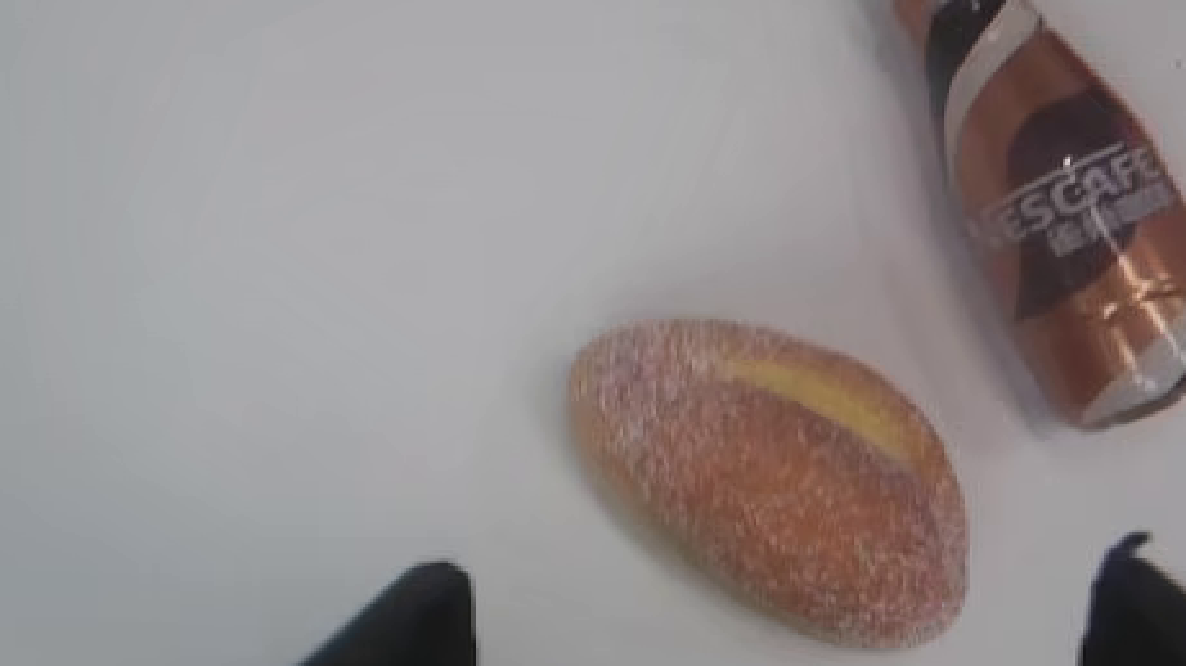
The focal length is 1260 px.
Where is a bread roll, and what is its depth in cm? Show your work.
Location: (773, 477)
Edge pixels: (572, 369), (966, 565)
Size in pixels = sqrt((966 - 572)^2 + (565 - 369)^2) = 440 px
True size ≈ 10.6 cm
Distance = focal length * true size / size in pixels = 1260 * 10.6 / 440 = 30.4 cm
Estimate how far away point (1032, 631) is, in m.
0.356
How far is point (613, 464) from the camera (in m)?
0.296
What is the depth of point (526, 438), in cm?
32.5
